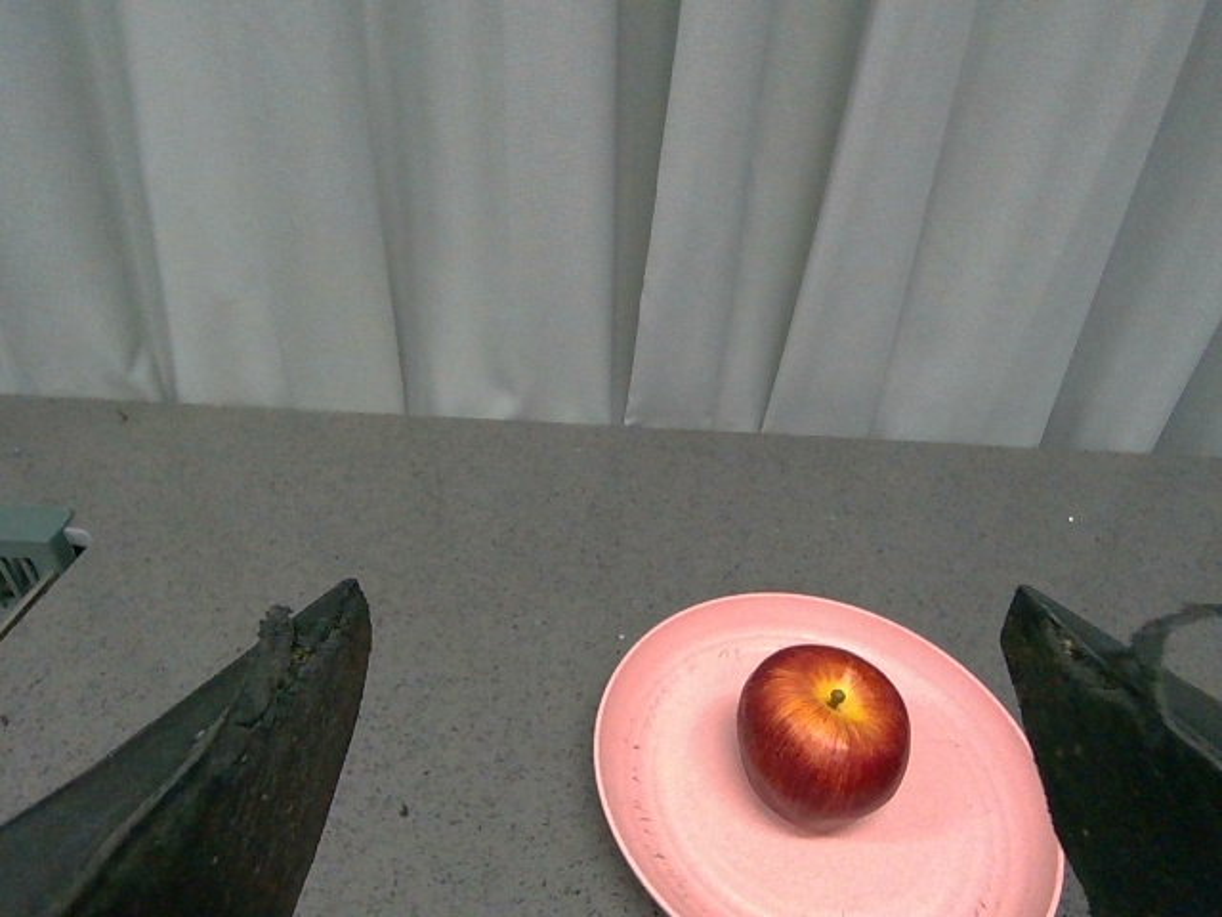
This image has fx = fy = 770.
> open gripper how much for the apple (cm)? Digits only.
7.7
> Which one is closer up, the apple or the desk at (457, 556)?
apple
